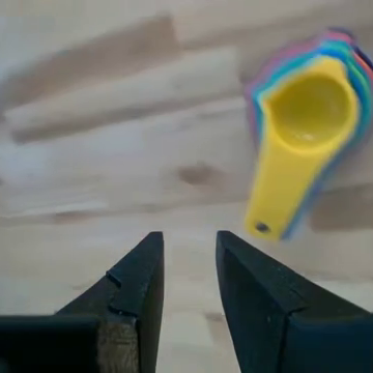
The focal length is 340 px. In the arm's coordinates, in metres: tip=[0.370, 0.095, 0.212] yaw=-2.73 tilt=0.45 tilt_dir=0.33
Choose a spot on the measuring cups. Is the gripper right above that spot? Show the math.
Measuring cups: pixel (311, 114)
Going straight down, the gripper lands at: (267, 154)
Gap right in the image ≈ 0.024 m
Gap up in the image ≈ 0.029 m
Image right, in the arm's axes = (cos(yaw), sin(yaw)) = (cos(-2.73), sin(-2.73)) = (-0.916, -0.400)
Image up, in the arm's axes = (-sin(yaw), cos(yaw)) = (0.400, -0.916)
Move = gap right × image right + gap up × image up = 0.024 × (-0.916, -0.400) + 0.029 × (0.400, -0.916) = (-0.010, -0.036) m
New position = tip + move = (0.370, 0.095) + (-0.010, -0.036) = (0.360, 0.059) m
Length of the move = √((-0.010)² + (-0.036)²) = 0.037 m
Lined up (within 0.02 m)? 0.037 ≥ 0.02, so no
